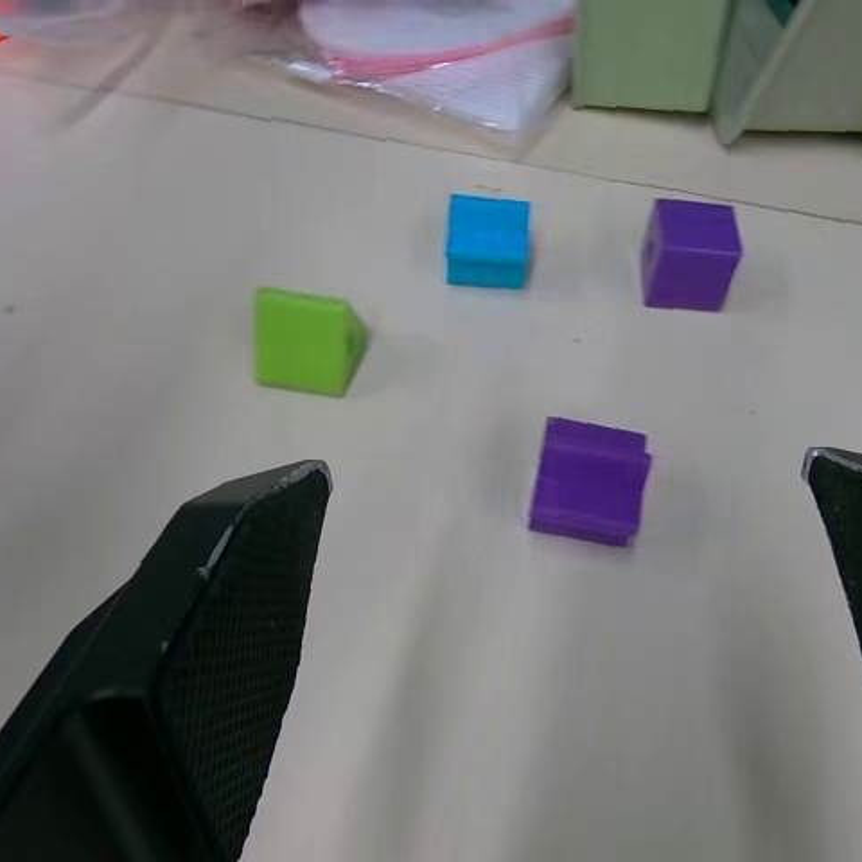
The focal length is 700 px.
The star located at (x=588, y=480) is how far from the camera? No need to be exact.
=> 19 cm
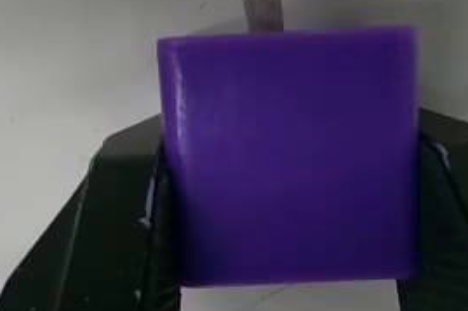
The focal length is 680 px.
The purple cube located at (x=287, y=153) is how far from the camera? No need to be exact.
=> 8 cm
